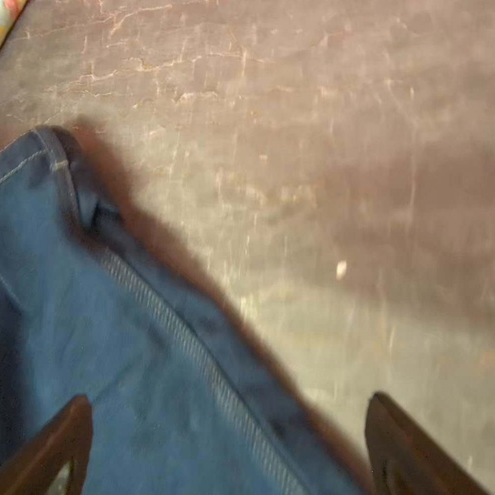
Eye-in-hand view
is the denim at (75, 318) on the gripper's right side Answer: no
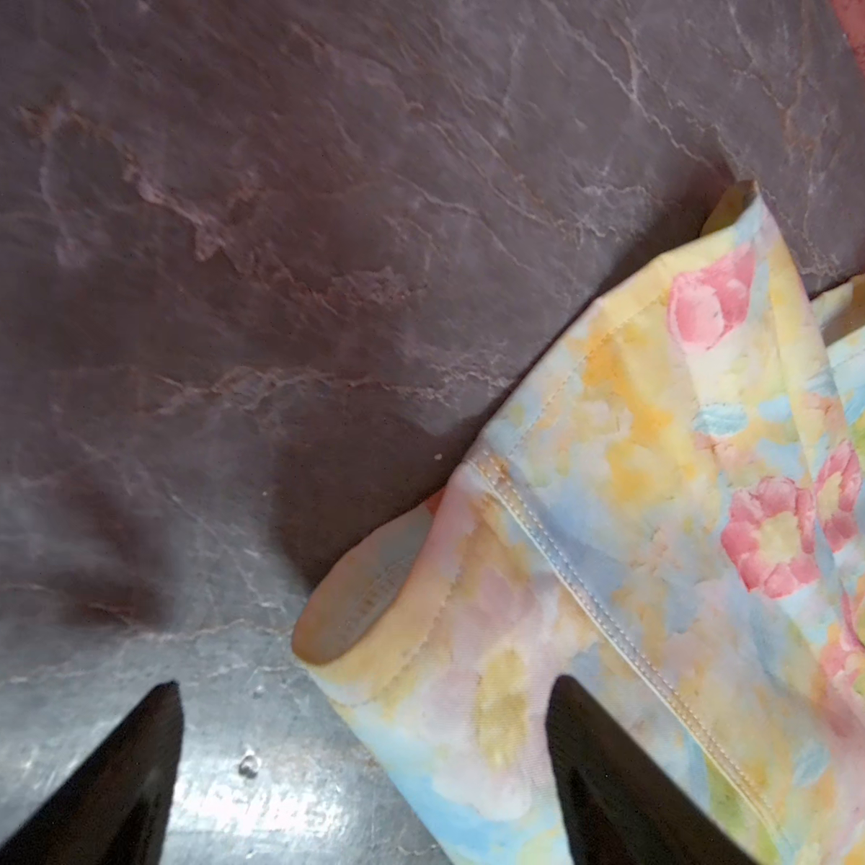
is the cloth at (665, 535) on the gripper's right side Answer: yes
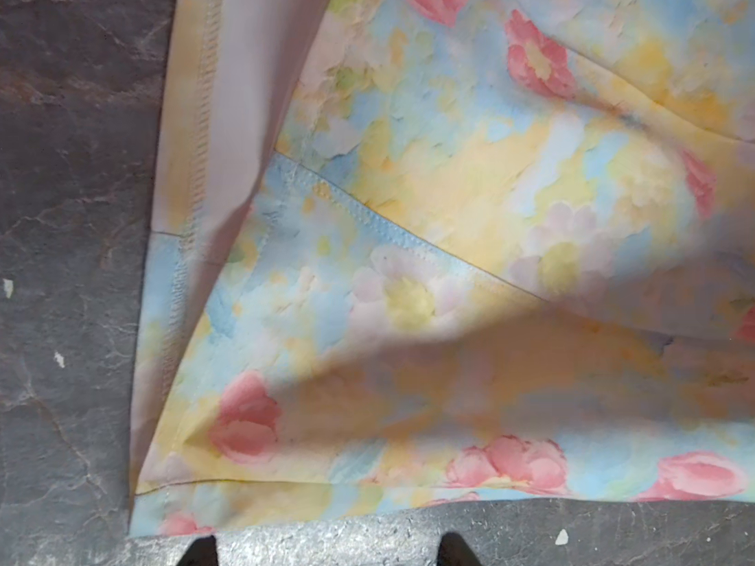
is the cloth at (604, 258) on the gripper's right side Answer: yes
